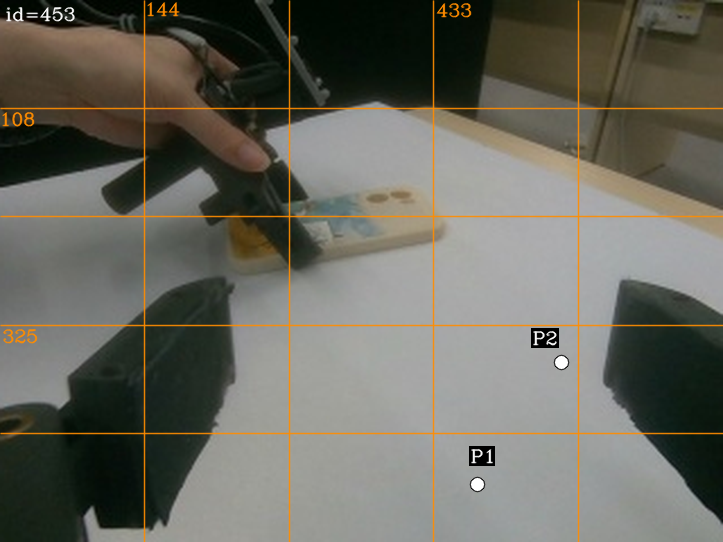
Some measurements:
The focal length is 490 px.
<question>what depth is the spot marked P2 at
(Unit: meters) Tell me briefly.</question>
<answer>Looks like 0.275 m.</answer>
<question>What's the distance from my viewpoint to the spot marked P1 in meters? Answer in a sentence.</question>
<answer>The spot marked P1 sits about 0.216 m away.</answer>
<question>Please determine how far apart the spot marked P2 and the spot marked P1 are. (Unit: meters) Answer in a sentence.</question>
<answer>The distance is about 0.095 m.</answer>
